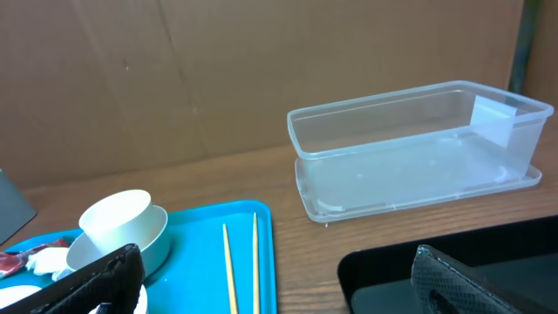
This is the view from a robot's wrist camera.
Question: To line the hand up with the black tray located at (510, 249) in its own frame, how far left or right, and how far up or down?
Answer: right: 23 cm, down: 13 cm

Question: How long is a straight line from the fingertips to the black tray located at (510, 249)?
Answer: roughly 30 cm

